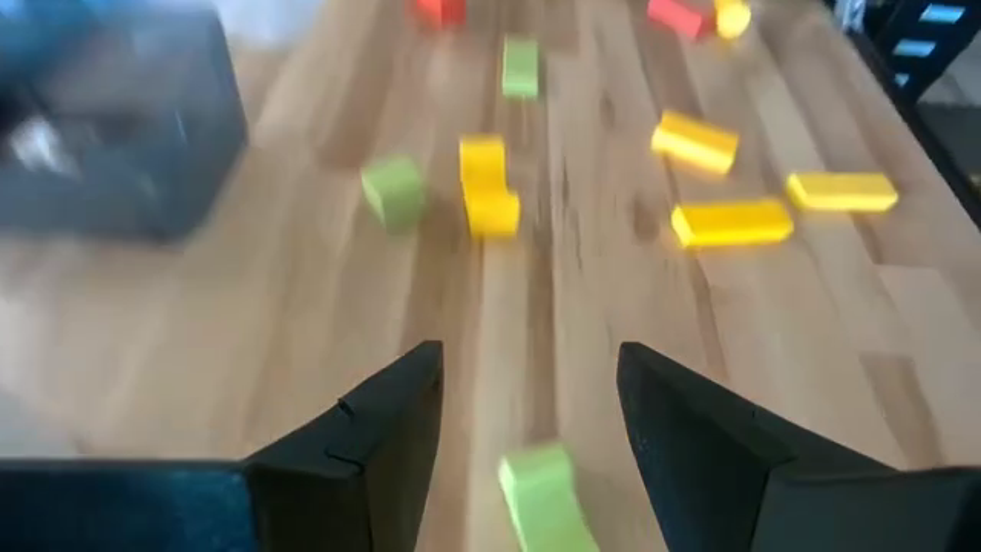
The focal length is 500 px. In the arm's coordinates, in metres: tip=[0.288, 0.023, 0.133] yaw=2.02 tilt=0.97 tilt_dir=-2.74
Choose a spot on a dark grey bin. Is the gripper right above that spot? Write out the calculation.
Dark grey bin: pixel (138, 100)
Going straight down, the gripper lands at: (496, 510)
Error right in the image ≈ -0.272 m
Error up in the image ≈ 0.281 m
Image right, in the arm's axes = (cos(yaw), sin(yaw)) = (cos(2.02), sin(2.02)) = (-0.434, 0.901)
Image up, in the arm's axes = (-sin(yaw), cos(yaw)) = (-0.901, -0.434)
Move = error right × image right + error up × image up = -0.272 × (-0.434, 0.901) + 0.281 × (-0.901, -0.434) = (-0.135, -0.367) m
Goal = tip + move = (0.288, 0.023) + (-0.135, -0.367) = (0.153, -0.344) m
Length of the move = √((-0.135)² + (-0.367)²) = 0.391 m
Lined up (within 0.02 m)? 0.391 ≥ 0.02, so no
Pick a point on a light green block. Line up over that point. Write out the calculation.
Light green block: pixel (518, 75)
Going straight down, the gripper lands at: (496, 510)
Error right in the image ≈ 0.020 m
Error up in the image ≈ 0.333 m
Image right, in the arm's axes = (cos(yaw), sin(yaw)) = (cos(2.02), sin(2.02)) = (-0.434, 0.901)
Image up, in the arm's axes = (-sin(yaw), cos(yaw)) = (-0.901, -0.434)
Move = error right × image right + error up × image up = 0.020 × (-0.434, 0.901) + 0.333 × (-0.901, -0.434) = (-0.309, -0.127) m
Goal = tip + move = (0.288, 0.023) + (-0.309, -0.127) = (-0.021, -0.104) m
Length of the move = √((-0.309)² + (-0.127)²) = 0.334 m
Lined up to begin with (within 0.02 m)? 0.334 ≥ 0.02, so no
